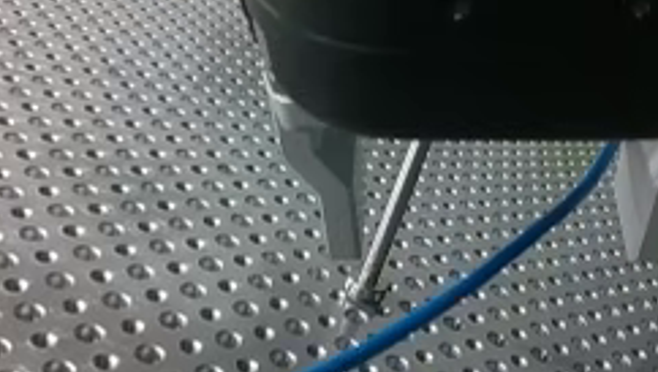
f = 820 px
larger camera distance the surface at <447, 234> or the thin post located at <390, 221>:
the surface at <447, 234>
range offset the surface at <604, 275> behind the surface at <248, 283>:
10.1 centimetres
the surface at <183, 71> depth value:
49.1 centimetres
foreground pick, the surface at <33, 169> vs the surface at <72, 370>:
the surface at <72, 370>
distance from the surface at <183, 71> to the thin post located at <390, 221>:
21.2 centimetres
